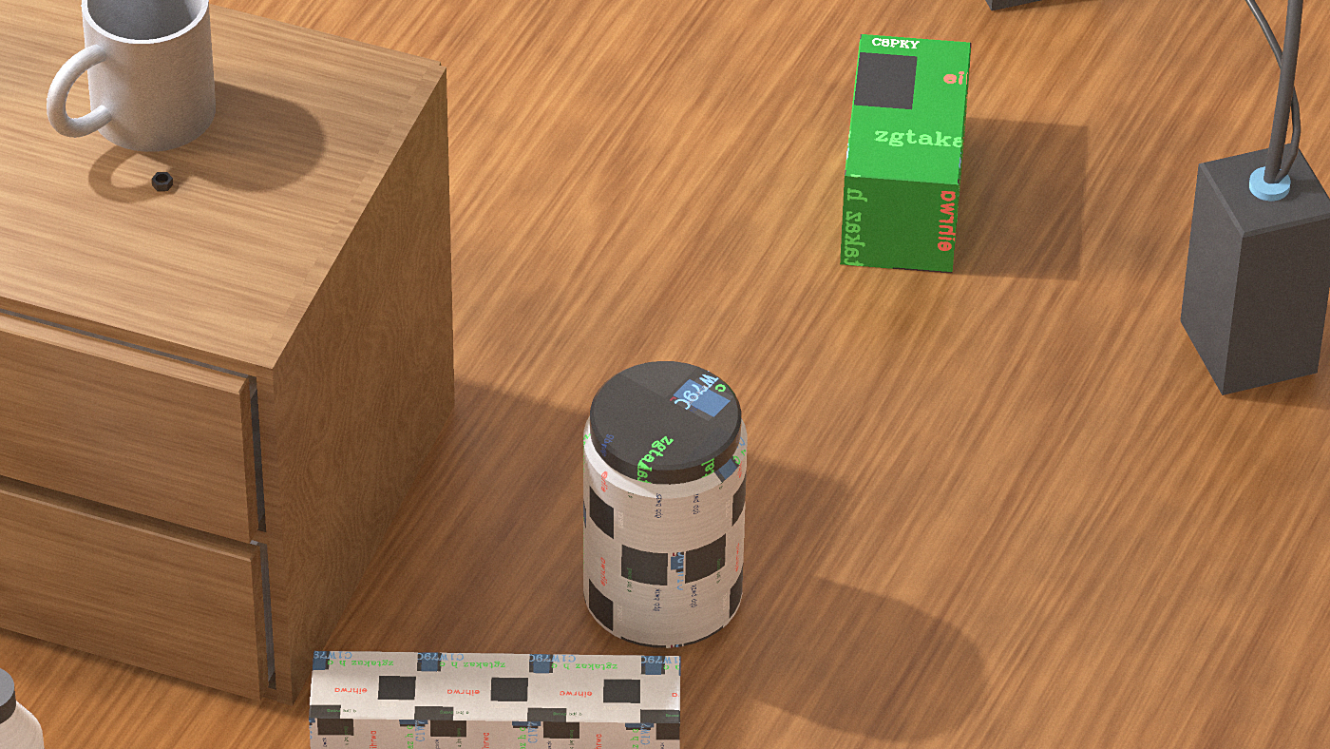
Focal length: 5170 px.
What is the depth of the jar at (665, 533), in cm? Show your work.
Actual size ≈ 16.1 cm
Opposite edges: (665, 361), (665, 647)
Apparent size = 647 − 361 = 286 px
Depth = focal length × actual size / apparent size = 5170 × 16.1 / 286 = 291.0 cm
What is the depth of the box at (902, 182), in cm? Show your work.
Actual size ≈ 14.1 cm
Opposite edges: (895, 268), (914, 38)
Apparent size = √((914 − 895)² + (268 − 38)²) = 231 px
Depth = focal length × actual size / apparent size = 5170 × 14.1 / 231 = 315.6 cm
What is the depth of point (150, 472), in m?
2.680
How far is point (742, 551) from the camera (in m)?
2.815
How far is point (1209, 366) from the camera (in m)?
2.973
